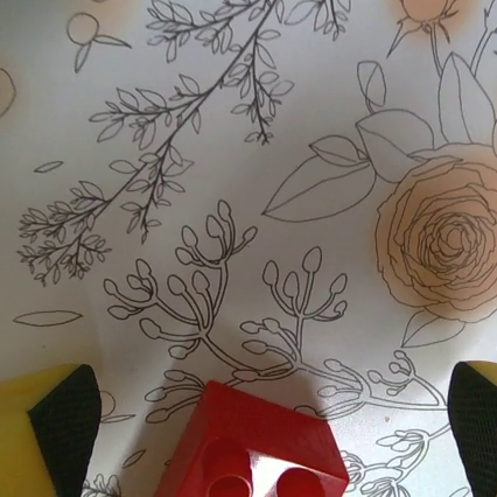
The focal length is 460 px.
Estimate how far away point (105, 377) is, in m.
0.101
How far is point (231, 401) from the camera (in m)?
0.099
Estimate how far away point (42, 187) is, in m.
0.093
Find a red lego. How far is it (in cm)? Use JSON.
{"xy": [244, 445], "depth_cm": 8.7}
